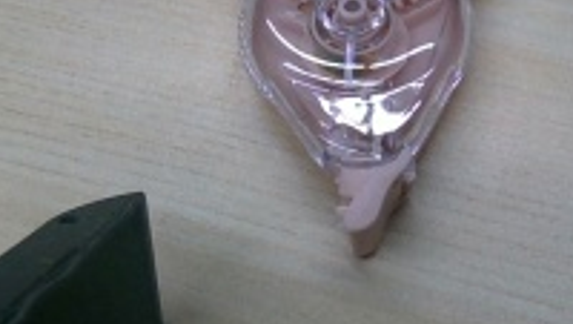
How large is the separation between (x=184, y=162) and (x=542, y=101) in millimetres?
67

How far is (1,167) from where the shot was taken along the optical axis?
0.122 metres

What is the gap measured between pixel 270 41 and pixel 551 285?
0.063m

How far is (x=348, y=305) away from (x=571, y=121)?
5.3 centimetres

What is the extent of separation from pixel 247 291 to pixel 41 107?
5.6 centimetres

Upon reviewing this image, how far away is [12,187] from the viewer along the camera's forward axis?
12.0 centimetres

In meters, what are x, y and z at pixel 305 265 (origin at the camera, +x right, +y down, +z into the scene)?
(0.003, 0.017, 0.104)

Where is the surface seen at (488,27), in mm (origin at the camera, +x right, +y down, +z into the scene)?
(41, -27, 120)

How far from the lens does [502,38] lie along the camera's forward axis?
0.389 ft

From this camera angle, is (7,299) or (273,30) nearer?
(7,299)

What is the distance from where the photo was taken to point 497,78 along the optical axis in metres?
0.114

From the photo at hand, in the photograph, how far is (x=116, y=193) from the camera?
0.381 ft

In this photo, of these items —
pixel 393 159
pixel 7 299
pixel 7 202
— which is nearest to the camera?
pixel 7 299

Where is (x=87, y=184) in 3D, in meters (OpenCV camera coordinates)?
(-0.034, 0.004, 0.118)

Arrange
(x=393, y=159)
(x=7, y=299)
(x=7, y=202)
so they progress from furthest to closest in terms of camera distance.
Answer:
(x=7, y=202), (x=393, y=159), (x=7, y=299)

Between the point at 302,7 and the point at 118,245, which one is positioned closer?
the point at 118,245

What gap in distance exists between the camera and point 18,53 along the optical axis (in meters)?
0.134

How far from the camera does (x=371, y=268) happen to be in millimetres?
101

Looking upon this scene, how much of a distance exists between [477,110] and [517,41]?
18mm

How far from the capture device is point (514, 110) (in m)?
0.111

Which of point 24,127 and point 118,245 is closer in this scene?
point 118,245

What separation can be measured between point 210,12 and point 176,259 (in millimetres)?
53

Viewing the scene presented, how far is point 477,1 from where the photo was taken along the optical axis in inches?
4.87
